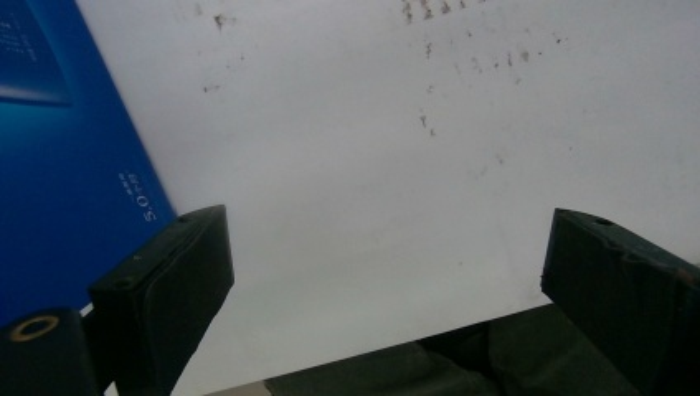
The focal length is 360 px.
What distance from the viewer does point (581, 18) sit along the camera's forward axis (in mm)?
226

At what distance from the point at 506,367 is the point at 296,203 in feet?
1.195

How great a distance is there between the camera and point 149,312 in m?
0.060

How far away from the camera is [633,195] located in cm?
25.5

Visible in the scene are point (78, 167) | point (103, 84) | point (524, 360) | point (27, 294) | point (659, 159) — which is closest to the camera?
point (27, 294)

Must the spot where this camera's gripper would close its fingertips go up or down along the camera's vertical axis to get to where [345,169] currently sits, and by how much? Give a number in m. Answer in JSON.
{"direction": "up", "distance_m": 0.028}

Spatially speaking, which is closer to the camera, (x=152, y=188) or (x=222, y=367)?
(x=152, y=188)

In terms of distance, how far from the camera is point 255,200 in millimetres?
252

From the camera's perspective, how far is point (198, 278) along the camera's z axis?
78mm

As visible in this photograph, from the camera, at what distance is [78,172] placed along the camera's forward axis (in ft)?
0.582

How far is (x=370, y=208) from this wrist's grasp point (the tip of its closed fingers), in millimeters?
141

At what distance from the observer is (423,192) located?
9.92 inches

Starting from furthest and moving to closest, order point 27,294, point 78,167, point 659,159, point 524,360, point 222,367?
point 524,360 → point 222,367 → point 659,159 → point 78,167 → point 27,294

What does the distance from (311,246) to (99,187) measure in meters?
0.133

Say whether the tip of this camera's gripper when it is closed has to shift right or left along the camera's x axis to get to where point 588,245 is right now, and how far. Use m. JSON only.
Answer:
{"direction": "right", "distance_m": 0.044}

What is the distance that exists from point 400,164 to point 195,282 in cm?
18.8

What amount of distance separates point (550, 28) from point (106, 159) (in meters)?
0.280

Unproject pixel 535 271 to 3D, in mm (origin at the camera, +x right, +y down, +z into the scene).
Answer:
(139, 55, 268)

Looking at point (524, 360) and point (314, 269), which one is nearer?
point (314, 269)

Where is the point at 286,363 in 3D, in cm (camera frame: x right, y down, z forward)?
(-5.1, 13.2, 28.5)

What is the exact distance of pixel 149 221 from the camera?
220 millimetres

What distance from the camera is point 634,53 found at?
0.232m

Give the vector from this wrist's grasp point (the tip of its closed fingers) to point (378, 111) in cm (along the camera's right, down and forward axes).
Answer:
(0.9, -6.5, 12.4)

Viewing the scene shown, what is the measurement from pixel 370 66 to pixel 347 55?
0.65 inches

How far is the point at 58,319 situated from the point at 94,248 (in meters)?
0.140

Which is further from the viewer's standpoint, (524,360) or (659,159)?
(524,360)

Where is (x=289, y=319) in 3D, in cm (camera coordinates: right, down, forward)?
(-4.7, 9.3, 27.5)
